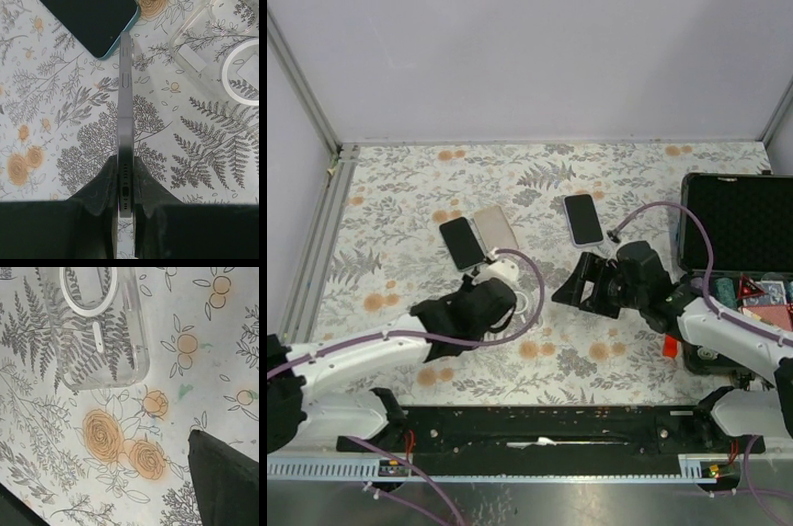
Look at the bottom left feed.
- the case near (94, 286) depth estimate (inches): 10.2
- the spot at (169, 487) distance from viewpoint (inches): 10.0
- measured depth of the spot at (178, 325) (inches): 8.9
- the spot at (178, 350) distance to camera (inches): 9.0
